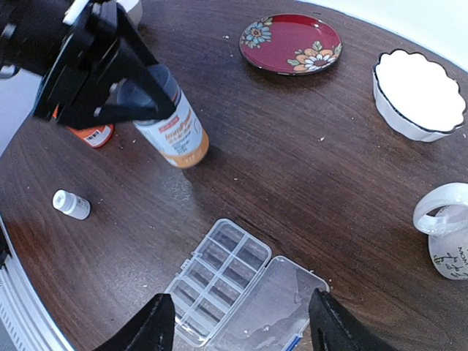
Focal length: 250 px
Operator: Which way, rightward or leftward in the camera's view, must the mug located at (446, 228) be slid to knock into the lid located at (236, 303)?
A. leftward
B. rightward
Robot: A. leftward
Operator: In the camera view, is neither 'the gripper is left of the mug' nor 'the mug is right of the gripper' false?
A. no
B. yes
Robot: B. yes
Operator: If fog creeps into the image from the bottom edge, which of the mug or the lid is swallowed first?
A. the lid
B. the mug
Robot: A. the lid
